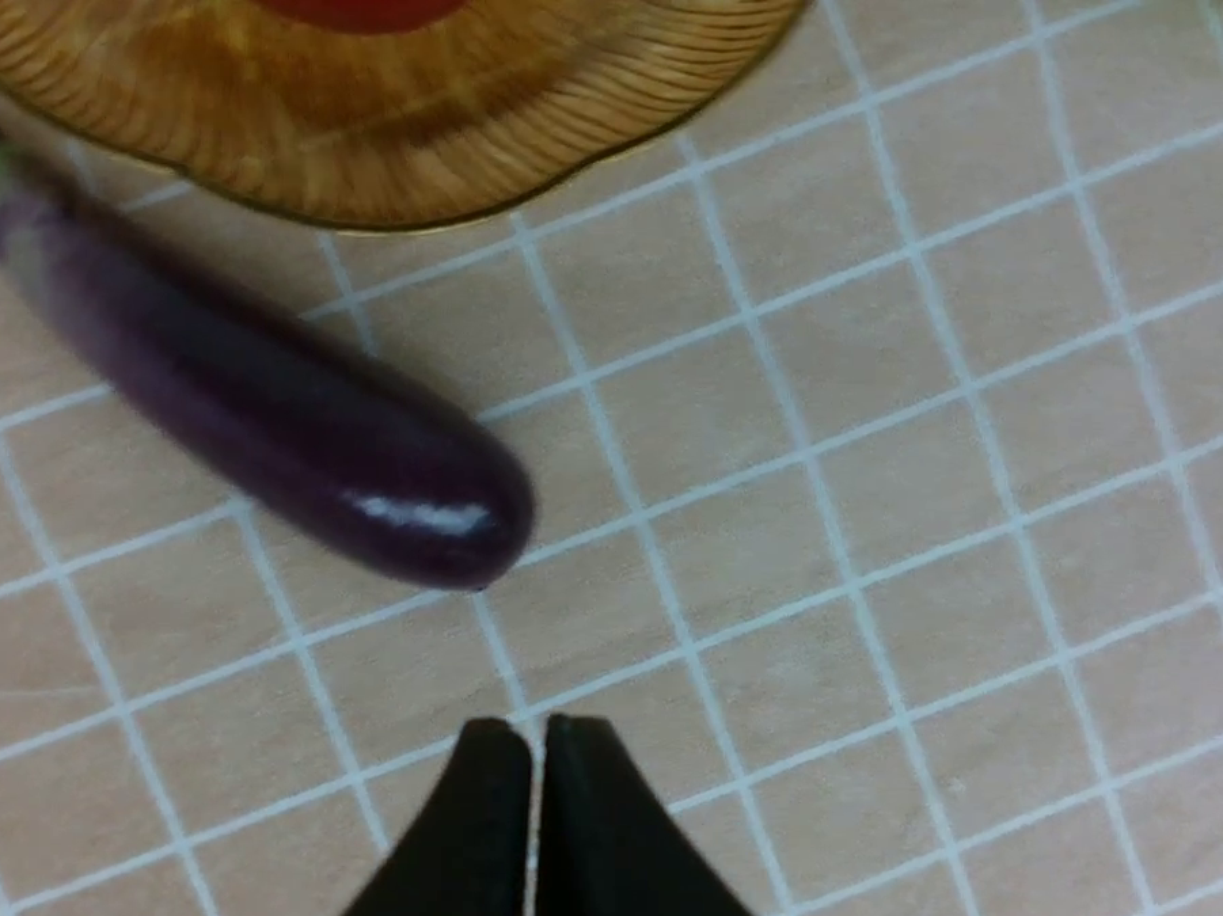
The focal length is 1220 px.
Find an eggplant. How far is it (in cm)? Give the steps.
Position in the image: (327, 436)
Opposite edges: (164, 431), (251, 292)
Size in the image = √((251 − 164)² + (431 − 292)²) = 164 px
Physical size ≈ 3.7 cm
Depth = focal length × physical size / size in the image = 1220 × 3.7 / 164 = 27.5 cm
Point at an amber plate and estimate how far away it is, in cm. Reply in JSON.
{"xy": [352, 130], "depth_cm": 29.7}
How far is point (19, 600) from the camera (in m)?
0.308
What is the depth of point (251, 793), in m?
0.318
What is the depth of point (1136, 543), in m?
0.339
